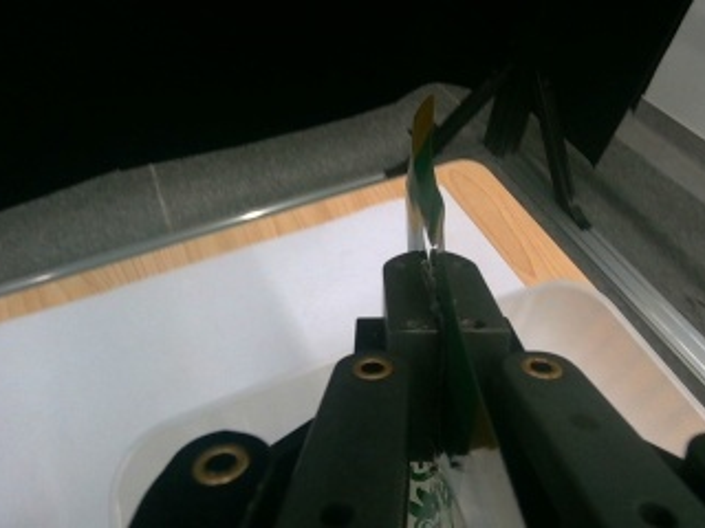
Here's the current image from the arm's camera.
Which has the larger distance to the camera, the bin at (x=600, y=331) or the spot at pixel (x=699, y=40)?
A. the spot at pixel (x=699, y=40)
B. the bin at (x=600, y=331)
A. the spot at pixel (x=699, y=40)

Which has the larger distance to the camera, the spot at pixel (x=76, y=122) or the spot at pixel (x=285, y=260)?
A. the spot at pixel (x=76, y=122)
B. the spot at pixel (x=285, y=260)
A. the spot at pixel (x=76, y=122)

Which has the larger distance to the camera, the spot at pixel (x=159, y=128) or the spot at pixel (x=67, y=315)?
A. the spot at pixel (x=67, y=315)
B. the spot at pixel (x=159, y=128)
B. the spot at pixel (x=159, y=128)

